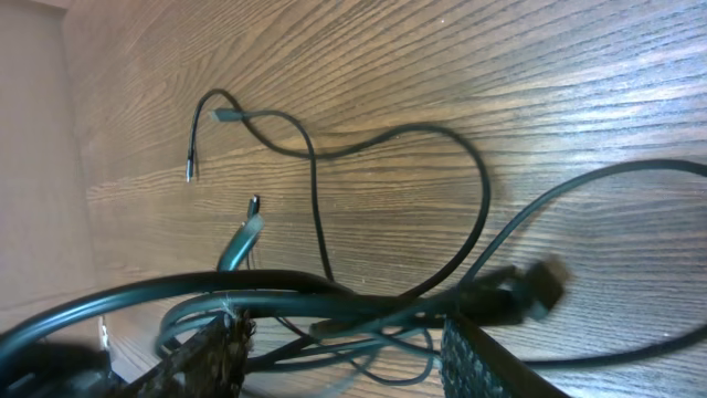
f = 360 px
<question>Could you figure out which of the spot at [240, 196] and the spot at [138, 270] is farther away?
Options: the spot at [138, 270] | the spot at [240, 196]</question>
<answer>the spot at [138, 270]</answer>
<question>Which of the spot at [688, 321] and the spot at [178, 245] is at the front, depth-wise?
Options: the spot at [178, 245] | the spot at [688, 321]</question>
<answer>the spot at [688, 321]</answer>
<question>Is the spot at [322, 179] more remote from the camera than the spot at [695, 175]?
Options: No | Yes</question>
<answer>Yes</answer>
